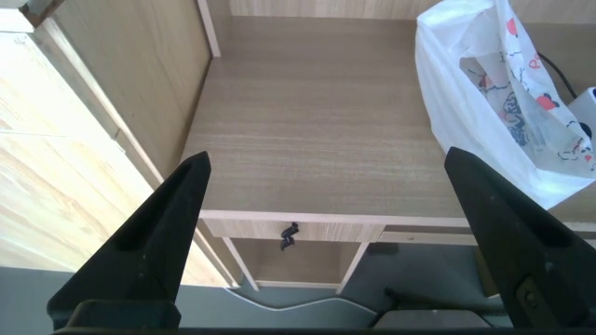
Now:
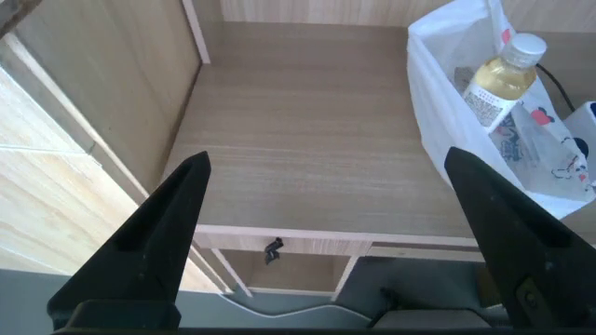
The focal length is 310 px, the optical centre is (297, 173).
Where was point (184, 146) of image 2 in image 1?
[199, 136]
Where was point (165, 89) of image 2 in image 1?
[180, 80]
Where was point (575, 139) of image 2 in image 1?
[580, 122]
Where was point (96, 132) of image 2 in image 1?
[120, 118]
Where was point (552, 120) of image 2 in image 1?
[557, 105]
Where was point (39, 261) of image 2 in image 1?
[47, 258]
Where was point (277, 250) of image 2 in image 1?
[292, 236]
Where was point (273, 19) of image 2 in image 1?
[280, 13]
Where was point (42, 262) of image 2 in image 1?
[50, 259]
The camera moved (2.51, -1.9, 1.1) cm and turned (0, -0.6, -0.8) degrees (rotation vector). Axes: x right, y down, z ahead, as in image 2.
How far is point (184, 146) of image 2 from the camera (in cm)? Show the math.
In image 1: (199, 136)
Lens distortion: small
With the camera's turn undone = (199, 136) rotated by (0, 0.6, 0.8) degrees = (203, 135)
Parallax in x = 203 - 184 = 19 px
Pixels from centre = 203 - 297 = -94 px
Depth = (focal length × move right - pixels from centre × move ahead) / parallax = (310 × 2.51 - (-94) × 1.1) / 19 = (778.1 - (-103.4)) / 19 = 881.5 / 19 = 46.4 cm
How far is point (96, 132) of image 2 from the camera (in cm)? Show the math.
In image 1: (120, 118)
Lens distortion: small
With the camera's turn undone = (120, 118) rotated by (0, 0.6, 0.8) degrees = (125, 116)
Parallax in x = 125 - 96 = 29 px
Pixels from centre = 125 - 297 = -172 px
Depth = (focal length × move right - pixels from centre × move ahead) / parallax = (310 × 2.51 - (-172) × 1.1) / 29 = (778.1 - (-189.2)) / 29 = 967.3 / 29 = 33.4 cm
